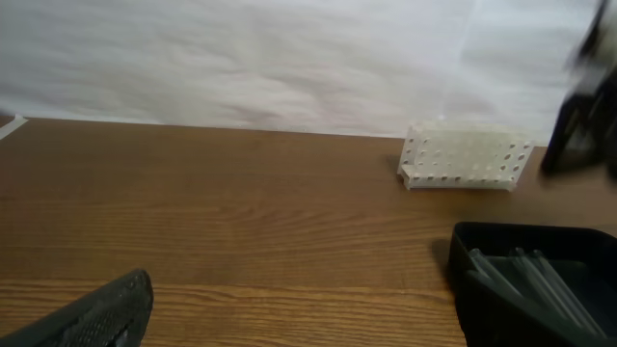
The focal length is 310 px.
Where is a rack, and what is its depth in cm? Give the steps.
Position in the image: (465, 159)
Endpoints: (401, 154), (529, 157)
Apparent size = √((529 − 401)² + (157 − 154)²) = 128 px
True size ≈ 18.4 cm
Distance from the camera = focal length × true size ÷ apparent size = 310 × 18.4 ÷ 128 = 44.6 cm
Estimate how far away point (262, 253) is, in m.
0.340
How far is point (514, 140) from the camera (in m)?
0.443
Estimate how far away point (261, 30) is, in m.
0.538
